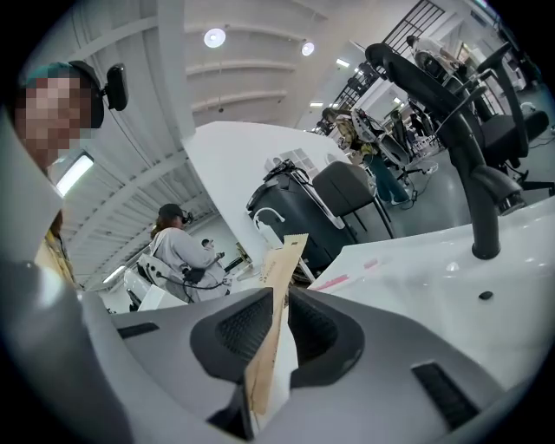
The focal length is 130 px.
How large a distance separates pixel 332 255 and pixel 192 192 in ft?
11.212

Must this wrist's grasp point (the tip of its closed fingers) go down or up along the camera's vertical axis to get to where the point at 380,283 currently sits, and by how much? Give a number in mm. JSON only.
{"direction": "down", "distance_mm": 53}

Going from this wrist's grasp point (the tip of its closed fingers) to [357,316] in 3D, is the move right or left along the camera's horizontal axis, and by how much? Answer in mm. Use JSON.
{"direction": "right", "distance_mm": 48}

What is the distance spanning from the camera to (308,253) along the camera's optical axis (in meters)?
1.087

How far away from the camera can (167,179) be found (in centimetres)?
200.5

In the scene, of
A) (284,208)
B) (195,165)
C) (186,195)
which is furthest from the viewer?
(186,195)

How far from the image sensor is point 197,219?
3.639 meters

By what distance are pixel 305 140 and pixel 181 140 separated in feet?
9.419

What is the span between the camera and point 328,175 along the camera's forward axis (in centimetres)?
94.1

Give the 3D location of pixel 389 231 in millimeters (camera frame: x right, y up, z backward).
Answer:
(938, -76, -914)

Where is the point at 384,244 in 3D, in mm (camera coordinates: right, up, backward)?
(246, -49, -255)

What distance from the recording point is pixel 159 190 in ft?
6.752

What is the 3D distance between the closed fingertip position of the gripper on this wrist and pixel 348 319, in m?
0.068

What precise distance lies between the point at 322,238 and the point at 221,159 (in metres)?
1.751

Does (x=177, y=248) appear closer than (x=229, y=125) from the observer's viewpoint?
Yes

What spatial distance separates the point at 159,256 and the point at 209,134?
8.455 feet

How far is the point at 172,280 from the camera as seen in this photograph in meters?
0.598

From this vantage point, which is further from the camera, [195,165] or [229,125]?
[229,125]

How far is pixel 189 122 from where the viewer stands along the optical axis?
1193mm

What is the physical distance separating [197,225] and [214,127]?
8.982 ft

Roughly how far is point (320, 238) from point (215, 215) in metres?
3.629

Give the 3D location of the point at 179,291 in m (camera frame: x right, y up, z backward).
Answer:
(-0.582, -0.403, -0.605)

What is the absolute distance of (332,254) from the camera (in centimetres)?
105.8

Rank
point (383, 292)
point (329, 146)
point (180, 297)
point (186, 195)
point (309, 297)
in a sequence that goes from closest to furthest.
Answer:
1. point (309, 297)
2. point (383, 292)
3. point (180, 297)
4. point (186, 195)
5. point (329, 146)

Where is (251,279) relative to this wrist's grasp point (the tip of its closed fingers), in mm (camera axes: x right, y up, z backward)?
(-182, -346, -763)

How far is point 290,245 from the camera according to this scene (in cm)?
17.7

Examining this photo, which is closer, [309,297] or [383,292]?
[309,297]
